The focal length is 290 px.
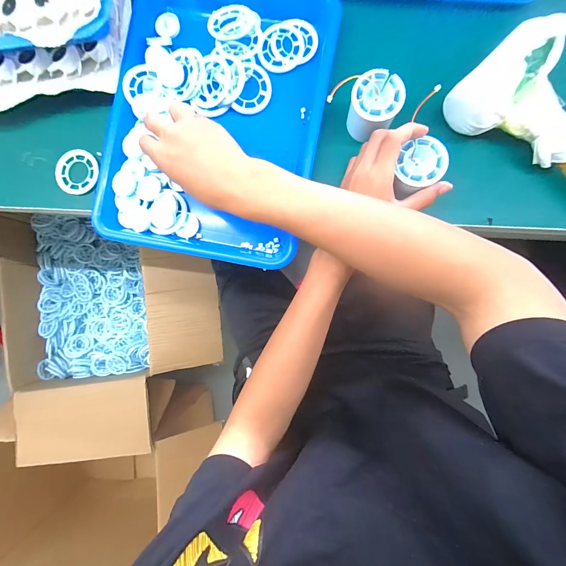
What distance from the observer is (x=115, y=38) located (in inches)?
13.71

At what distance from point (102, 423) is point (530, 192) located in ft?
3.076

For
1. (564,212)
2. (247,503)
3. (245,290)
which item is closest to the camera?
(247,503)

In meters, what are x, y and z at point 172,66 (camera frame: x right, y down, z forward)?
(-0.137, -0.268, 0.357)

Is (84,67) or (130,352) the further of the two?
(130,352)

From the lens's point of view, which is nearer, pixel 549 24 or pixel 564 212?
pixel 549 24

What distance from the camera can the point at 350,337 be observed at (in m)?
0.515

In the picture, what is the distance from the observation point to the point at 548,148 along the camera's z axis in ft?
1.034

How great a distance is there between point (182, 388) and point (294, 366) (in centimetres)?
66.0

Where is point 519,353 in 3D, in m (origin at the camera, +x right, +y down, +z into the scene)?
(0.153, 0.045, 0.186)

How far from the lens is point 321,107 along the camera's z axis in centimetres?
33.3

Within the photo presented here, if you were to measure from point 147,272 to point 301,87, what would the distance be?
521mm

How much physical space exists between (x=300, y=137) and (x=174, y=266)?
0.463m

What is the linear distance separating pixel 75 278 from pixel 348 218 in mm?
866

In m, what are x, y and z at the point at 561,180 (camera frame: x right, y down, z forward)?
(0.321, -0.118, 0.331)

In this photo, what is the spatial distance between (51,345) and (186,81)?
814 millimetres

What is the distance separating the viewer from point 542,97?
306 mm

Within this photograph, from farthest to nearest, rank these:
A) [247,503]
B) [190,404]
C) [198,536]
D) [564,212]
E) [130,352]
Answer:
[190,404], [130,352], [564,212], [247,503], [198,536]

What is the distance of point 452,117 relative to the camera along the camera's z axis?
13.03 inches

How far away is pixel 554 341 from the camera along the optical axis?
0.604ft

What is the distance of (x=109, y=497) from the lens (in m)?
1.016

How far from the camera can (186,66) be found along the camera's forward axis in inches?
13.75

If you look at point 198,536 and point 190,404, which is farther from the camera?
point 190,404
